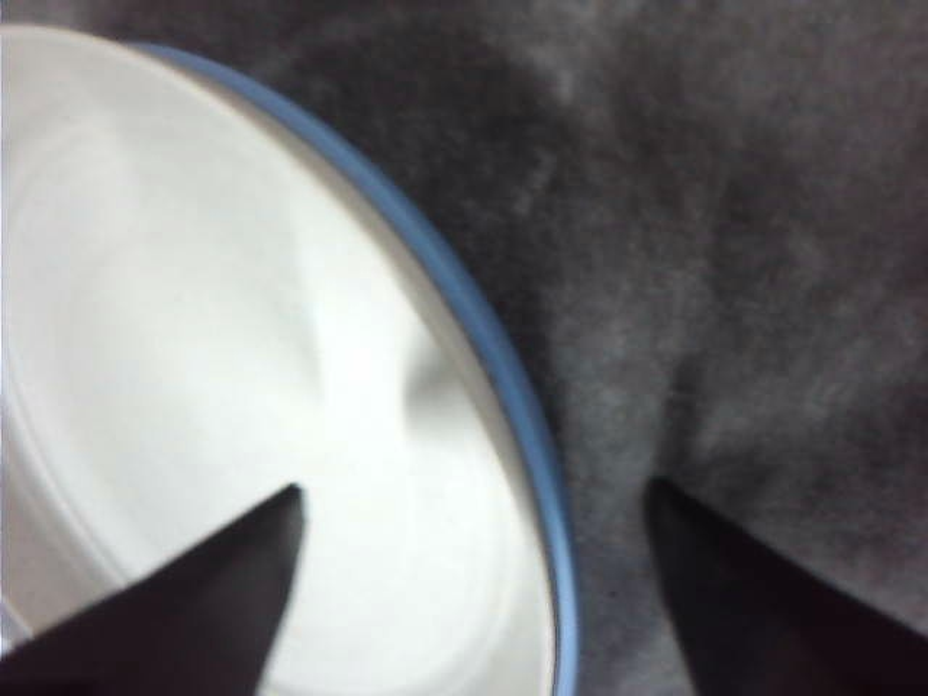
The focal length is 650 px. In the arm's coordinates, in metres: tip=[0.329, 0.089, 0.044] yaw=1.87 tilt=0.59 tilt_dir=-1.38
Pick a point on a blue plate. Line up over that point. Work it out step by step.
Blue plate: pixel (508, 392)
Where the gripper would land: (497, 489)
Offset right in the image ≈ 0.011 m
Offset up in the image ≈ 0.028 m
Image right, in the arm's axes = (cos(yaw), sin(yaw)) = (cos(1.87), sin(1.87)) = (-0.295, 0.956)
Image up, in the arm's axes = (-sin(yaw), cos(yaw)) = (-0.956, -0.295)
Move = offset right × image right + offset up × image up = 0.011 × (-0.295, 0.956) + 0.028 × (-0.956, -0.295) = (-0.030, 0.002) m
New position = tip + move = (0.329, 0.089) + (-0.030, 0.002) = (0.299, 0.091) m
Distance to move = √((-0.030)² + 0.002²) = 0.030 m
Already lined up (within 0.02 m)? 0.030 ≥ 0.02, so no
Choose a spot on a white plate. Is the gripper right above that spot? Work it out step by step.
White plate: pixel (187, 334)
Where the gripper would land: (497, 489)
Offset right in the image ≈ -0.092 m
Offset up in the image ≈ 0.016 m
Image right, in the arm's axes = (cos(yaw), sin(yaw)) = (cos(1.87), sin(1.87)) = (-0.295, 0.956)
Image up, in the arm's axes = (-sin(yaw), cos(yaw)) = (-0.956, -0.295)
Move = offset right × image right + offset up × image up = -0.092 × (-0.295, 0.956) + 0.016 × (-0.956, -0.295) = (0.012, -0.093) m
New position = tip + move = (0.329, 0.089) + (0.012, -0.093) = (0.341, -0.004) m
Distance to move = √(0.012² + (-0.093)²) = 0.094 m
Lined up (within 0.02 m)? 0.094 ≥ 0.02, so no
